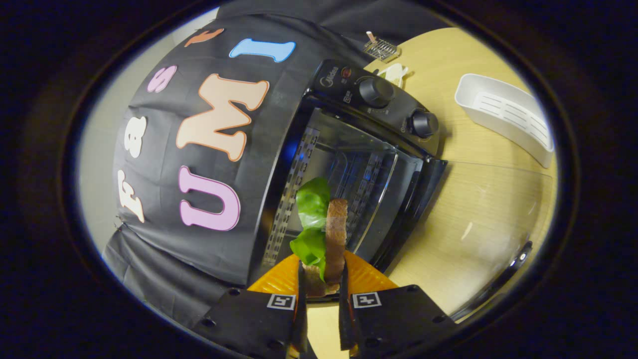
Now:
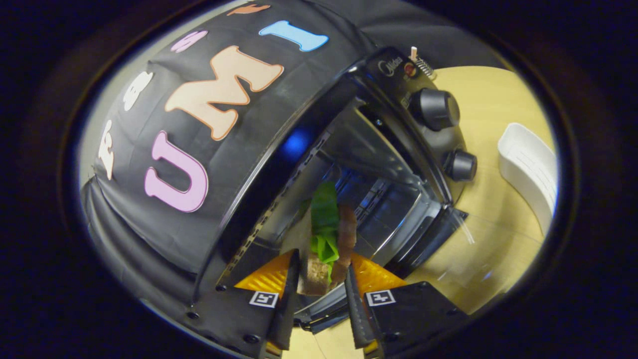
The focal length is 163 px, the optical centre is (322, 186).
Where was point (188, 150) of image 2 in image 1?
[213, 176]
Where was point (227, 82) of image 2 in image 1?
[224, 108]
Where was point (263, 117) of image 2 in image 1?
[268, 130]
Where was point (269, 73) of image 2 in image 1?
[258, 90]
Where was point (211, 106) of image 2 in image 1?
[218, 133]
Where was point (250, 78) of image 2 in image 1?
[243, 99]
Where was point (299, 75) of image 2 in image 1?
[284, 84]
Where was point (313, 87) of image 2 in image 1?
[301, 92]
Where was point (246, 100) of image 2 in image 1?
[248, 120]
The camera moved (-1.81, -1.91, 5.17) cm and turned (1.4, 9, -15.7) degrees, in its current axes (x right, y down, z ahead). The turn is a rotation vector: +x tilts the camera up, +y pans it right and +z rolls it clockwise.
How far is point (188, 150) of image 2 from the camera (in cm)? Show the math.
Same point in image 1: (213, 176)
Lens distortion: too large to triangulate
Estimated depth ~ 39.8 cm
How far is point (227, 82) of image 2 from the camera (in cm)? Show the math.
Same point in image 1: (224, 108)
Lens distortion: too large to triangulate
Estimated depth ~ 36.0 cm
